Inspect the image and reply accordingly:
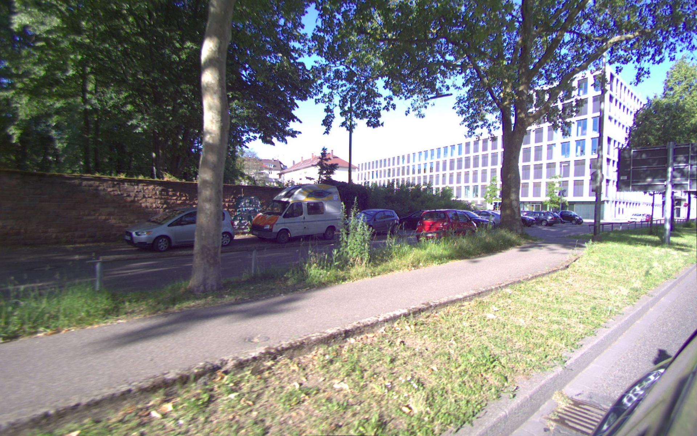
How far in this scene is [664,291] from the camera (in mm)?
6418

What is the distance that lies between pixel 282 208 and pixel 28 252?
8807 millimetres

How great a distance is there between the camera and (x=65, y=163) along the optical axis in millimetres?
20402

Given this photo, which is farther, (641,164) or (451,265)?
(641,164)

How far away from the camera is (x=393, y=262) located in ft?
25.5

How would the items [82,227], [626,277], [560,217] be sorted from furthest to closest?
[560,217], [82,227], [626,277]

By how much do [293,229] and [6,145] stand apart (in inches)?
1050

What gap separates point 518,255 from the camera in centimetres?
992

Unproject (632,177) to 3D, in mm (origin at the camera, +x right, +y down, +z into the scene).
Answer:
(14259, -1702, 17800)

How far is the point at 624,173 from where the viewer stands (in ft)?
59.2

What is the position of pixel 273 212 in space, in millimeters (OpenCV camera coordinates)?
(-3131, -73, 16104)

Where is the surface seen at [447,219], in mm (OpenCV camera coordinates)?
(4336, 225, 15027)

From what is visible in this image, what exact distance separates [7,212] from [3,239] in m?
0.88

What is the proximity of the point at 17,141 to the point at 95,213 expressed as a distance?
22.9 meters

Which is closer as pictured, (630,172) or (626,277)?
(626,277)

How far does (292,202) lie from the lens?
17.5m

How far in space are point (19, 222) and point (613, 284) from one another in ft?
55.8

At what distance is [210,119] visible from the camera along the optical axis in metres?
5.56

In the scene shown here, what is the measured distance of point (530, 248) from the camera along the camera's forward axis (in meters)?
11.5

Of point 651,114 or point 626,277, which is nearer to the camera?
point 626,277

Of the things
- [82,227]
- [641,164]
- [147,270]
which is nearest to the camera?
[147,270]

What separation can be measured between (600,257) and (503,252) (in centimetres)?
233

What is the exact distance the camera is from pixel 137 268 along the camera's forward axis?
9065 mm
